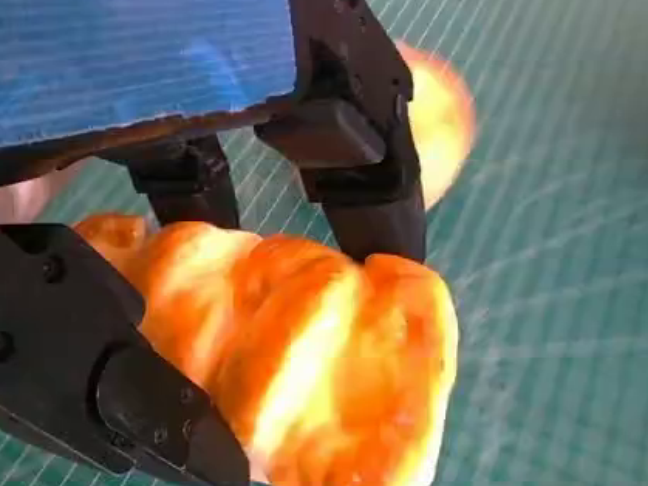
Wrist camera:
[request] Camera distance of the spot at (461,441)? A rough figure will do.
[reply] 213 millimetres from the camera.
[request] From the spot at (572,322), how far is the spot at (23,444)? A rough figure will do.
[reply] Approximately 207 millimetres.
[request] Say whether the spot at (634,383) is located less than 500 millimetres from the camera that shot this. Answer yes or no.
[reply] Yes
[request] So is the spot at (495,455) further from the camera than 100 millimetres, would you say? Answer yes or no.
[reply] Yes
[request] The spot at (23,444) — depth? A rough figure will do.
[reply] Roughly 215 millimetres.
